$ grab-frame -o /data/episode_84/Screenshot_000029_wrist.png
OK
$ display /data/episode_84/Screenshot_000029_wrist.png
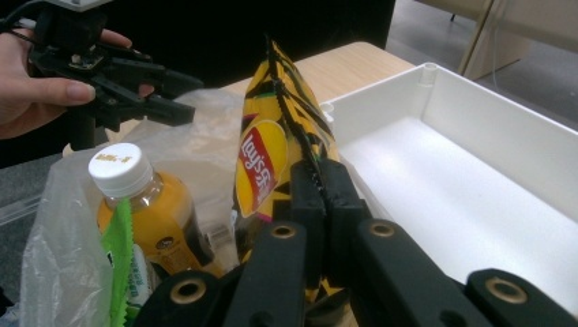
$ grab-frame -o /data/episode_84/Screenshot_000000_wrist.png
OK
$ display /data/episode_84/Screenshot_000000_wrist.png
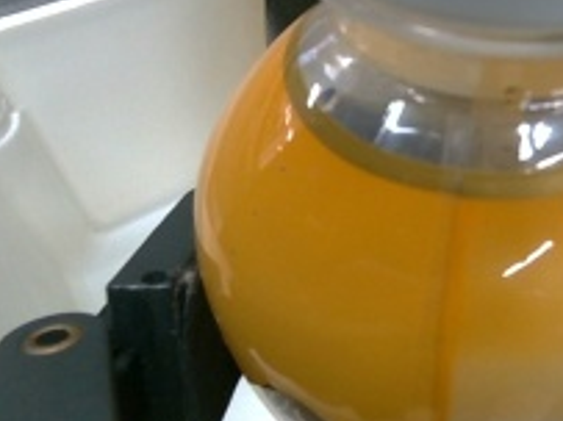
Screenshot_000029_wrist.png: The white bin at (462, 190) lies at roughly 346 millimetres from the camera.
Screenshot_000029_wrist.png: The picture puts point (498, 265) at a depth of 283 millimetres.
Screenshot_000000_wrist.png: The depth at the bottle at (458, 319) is 54 millimetres.
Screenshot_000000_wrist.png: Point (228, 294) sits 68 millimetres from the camera.
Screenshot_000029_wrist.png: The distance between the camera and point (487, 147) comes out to 367 millimetres.
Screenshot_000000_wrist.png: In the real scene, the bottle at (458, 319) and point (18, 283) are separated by 124 millimetres, point to point.
